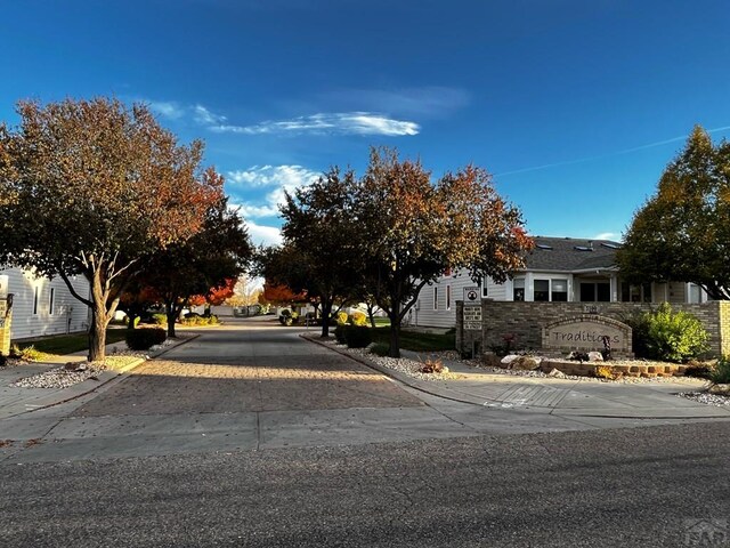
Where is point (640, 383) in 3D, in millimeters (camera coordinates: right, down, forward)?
(6071, 2401, 12617)

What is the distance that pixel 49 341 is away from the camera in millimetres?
23016

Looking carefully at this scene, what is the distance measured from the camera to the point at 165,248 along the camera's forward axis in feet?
48.9

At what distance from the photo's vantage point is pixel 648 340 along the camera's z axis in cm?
1523

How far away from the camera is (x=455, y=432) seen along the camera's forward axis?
7812mm

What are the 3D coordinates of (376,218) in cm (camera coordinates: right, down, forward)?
(31, -141, 1460)

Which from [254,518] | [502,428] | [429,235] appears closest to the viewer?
[254,518]

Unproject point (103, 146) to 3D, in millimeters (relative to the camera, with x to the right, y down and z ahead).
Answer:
(-5748, -2792, 12570)

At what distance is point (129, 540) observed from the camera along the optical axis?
4012 millimetres

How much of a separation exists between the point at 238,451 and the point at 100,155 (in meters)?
8.67

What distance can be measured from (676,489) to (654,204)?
68.3 ft

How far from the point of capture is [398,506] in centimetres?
474

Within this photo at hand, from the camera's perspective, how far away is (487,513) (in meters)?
4.56

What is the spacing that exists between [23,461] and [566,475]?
5.75 metres

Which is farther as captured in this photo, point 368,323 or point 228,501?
point 368,323

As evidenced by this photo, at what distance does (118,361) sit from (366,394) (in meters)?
7.95

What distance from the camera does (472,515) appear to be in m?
4.51

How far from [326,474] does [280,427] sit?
95.9 inches

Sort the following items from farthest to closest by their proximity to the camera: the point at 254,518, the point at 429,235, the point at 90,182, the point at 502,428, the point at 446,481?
the point at 429,235 > the point at 90,182 > the point at 502,428 > the point at 446,481 > the point at 254,518

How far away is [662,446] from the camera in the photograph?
22.7 feet

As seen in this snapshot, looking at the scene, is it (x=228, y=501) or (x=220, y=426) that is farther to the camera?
(x=220, y=426)

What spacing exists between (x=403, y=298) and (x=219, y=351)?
7610mm

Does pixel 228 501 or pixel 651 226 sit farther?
pixel 651 226
